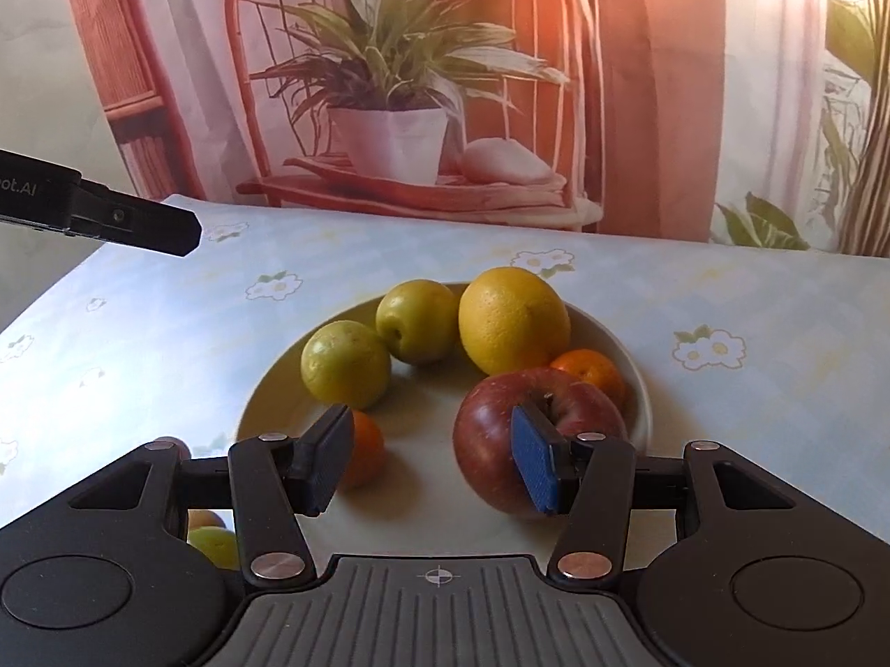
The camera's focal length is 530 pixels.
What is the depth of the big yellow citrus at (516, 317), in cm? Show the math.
Real size ≈ 5.3 cm
Endpoints: (459, 328), (566, 308)
Apparent size = √((566 - 459)² + (328 - 308)²) = 109 px
Depth = focal length · real size / apparent size = 530 · 5.3 / 109 = 25.8 cm
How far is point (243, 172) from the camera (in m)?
0.644
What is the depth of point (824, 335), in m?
0.252
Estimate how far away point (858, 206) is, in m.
0.361
